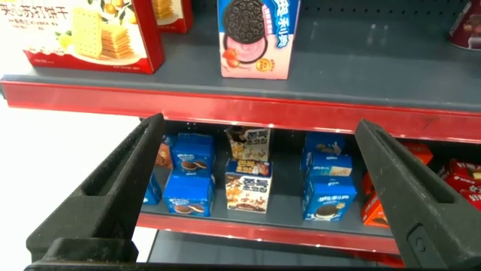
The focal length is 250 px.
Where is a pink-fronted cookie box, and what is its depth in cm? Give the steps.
Location: (258, 22)
Edges: (219, 39), (293, 39)
Size in the image = 293 - 219 = 74 px
True size ≈ 9.5 cm
Depth = focal length × true size / size in the image = 250 × 9.5 / 74 = 32.1 cm
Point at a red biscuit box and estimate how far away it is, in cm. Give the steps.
Location: (95, 35)
Edges: (15, 36), (158, 36)
Size in the image = 158 - 15 = 143 px
True size ≈ 20.3 cm
Depth = focal length × true size / size in the image = 250 × 20.3 / 143 = 35.5 cm
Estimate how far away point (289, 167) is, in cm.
74.4
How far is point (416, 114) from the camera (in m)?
0.30
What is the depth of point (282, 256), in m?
0.96
